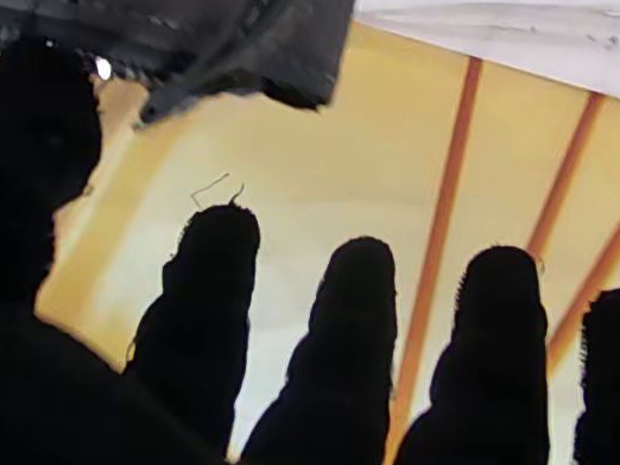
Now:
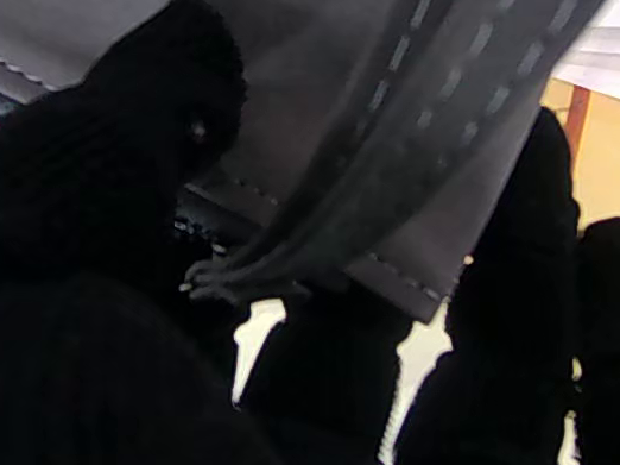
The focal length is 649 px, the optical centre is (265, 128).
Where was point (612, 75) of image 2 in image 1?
[499, 46]
